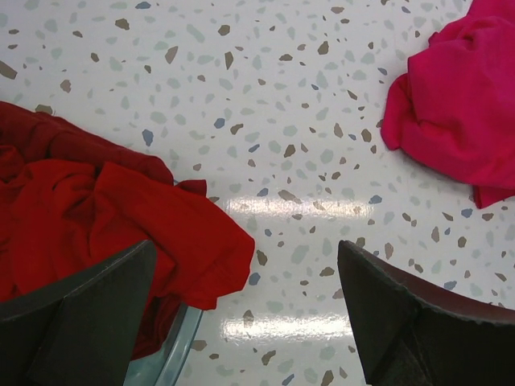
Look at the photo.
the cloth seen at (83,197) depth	0.255m.
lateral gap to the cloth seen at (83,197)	Left 0.138m.
